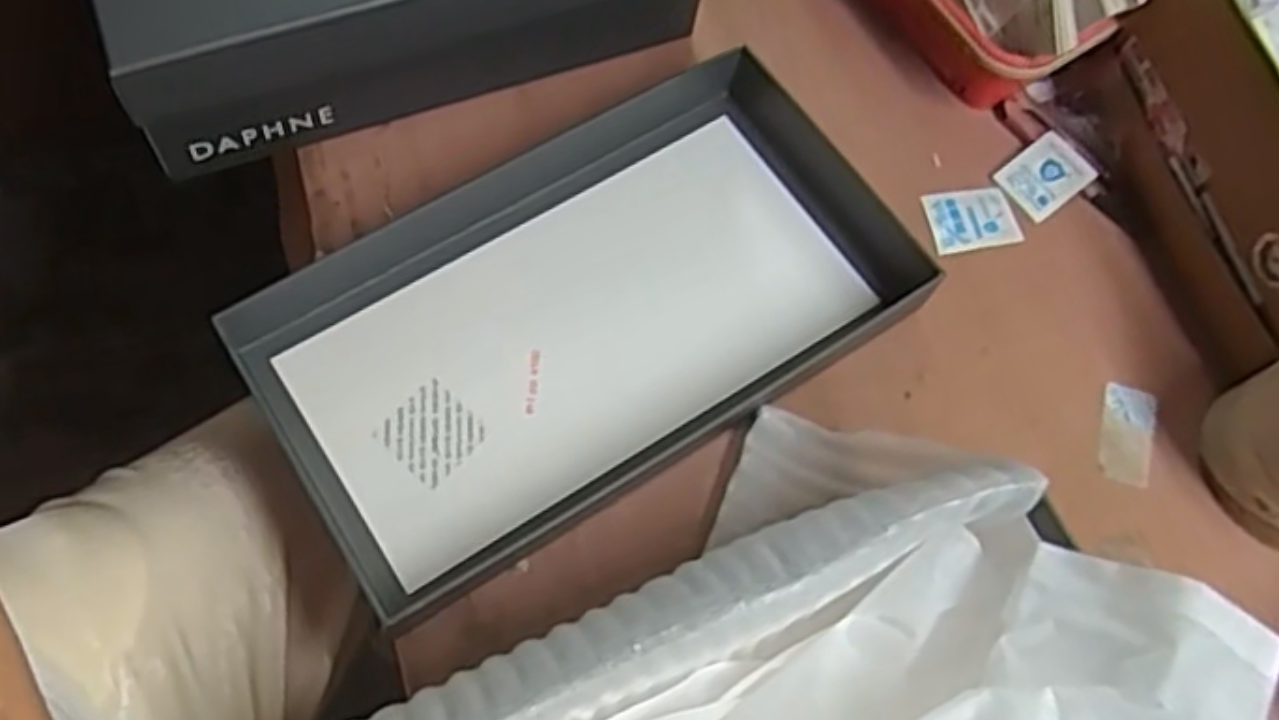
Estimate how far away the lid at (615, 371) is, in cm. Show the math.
Edge pixels: (297, 477), (851, 163)
Real size ≈ 30.6 cm
Apparent size = √((851 − 297)² + (477 − 163)²) = 637 px
Focal length ≈ 1070 px
Distance from the camera = focal length × real size / apparent size = 1070 × 30.6 / 637 = 51.4 cm
